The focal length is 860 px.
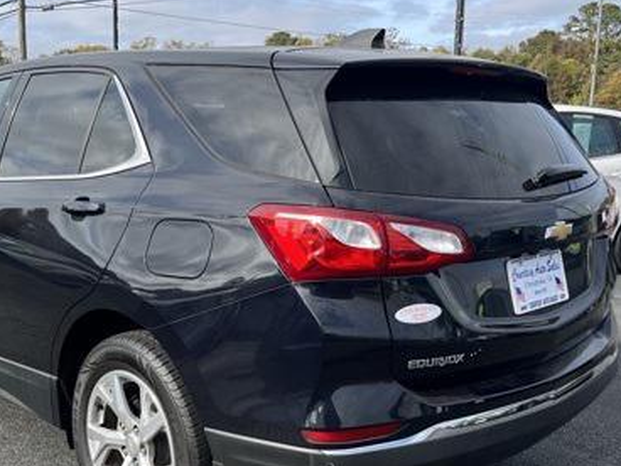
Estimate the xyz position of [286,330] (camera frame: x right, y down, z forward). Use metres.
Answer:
(-0.07, 0.28, 2.47)

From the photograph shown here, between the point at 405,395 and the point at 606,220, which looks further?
the point at 606,220

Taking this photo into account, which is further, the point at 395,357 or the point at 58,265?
the point at 58,265

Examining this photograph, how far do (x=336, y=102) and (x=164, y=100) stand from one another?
2.25ft

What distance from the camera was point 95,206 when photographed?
3.06 metres

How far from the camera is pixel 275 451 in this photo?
252 centimetres

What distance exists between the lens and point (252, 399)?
8.34 ft

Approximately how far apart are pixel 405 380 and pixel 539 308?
676 mm

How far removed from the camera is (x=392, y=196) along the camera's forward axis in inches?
103

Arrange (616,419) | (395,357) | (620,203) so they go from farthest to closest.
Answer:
(620,203), (616,419), (395,357)

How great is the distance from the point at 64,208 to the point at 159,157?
48 cm

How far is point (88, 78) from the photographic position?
344cm

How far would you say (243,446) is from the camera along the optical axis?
257cm

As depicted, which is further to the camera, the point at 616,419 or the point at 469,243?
the point at 616,419

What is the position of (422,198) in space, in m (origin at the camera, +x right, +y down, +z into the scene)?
(0.34, -0.10, 2.66)

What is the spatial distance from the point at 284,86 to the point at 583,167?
1.42m

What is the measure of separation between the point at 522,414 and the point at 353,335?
730 mm

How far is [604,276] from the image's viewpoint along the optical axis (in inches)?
138

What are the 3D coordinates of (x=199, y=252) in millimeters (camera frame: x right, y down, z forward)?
(-348, 61, 2692)

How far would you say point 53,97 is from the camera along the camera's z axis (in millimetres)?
3589

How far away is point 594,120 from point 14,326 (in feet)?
24.6

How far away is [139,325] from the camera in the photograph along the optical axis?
2.85 meters

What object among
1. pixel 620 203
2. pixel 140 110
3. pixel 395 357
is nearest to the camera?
pixel 395 357
